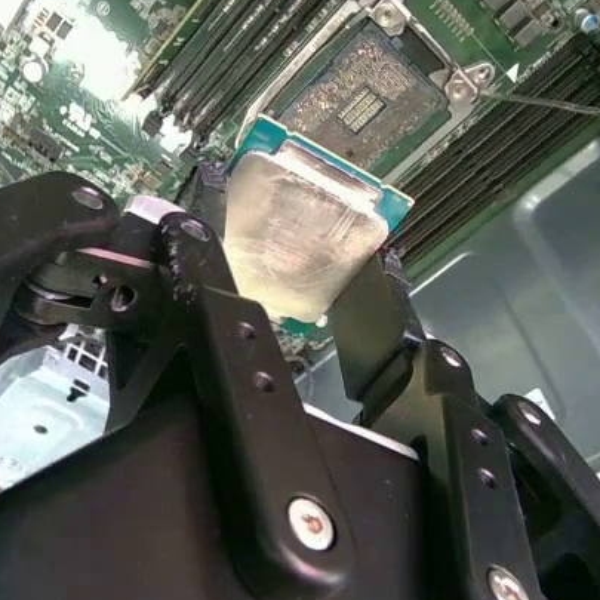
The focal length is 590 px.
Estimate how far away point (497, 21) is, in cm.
24.0
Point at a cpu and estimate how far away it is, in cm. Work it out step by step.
Position in the image: (301, 242)
Endpoints: (226, 189), (359, 268)
Span in the image = sqrt((359 - 226)^2 + (268 - 189)^2) = 155 px
Physical span ≈ 4.0 cm
Distance = focal length * physical span / span in the image = 590 * 4.0 / 155 = 15.2 cm
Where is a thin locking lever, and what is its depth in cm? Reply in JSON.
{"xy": [551, 102], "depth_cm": 25.8}
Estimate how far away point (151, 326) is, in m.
0.110
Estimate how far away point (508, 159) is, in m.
0.275
